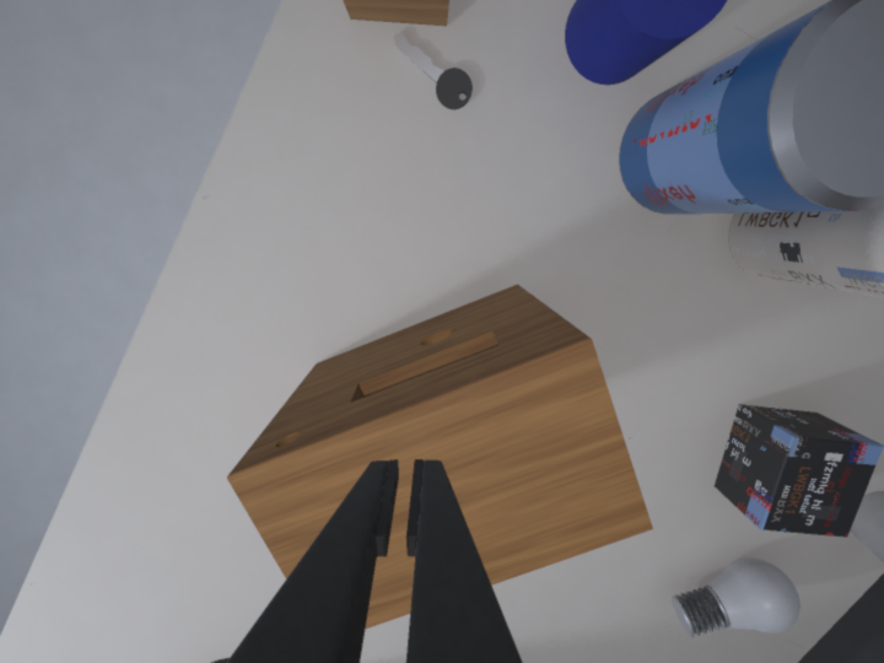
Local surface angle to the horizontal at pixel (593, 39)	90 deg
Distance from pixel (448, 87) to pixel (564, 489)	20.6 cm
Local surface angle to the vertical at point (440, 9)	0 deg
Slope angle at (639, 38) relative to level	90 deg
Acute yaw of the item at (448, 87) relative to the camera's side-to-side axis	48 deg
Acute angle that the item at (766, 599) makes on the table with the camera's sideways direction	19 deg
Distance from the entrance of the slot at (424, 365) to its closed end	0.6 cm
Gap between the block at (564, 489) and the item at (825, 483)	11.8 cm
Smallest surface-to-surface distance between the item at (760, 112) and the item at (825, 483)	13.2 cm
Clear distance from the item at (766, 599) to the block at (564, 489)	16.5 cm
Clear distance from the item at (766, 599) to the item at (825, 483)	4.3 cm
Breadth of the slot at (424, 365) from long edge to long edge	2.3 cm
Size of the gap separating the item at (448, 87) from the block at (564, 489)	10.3 cm
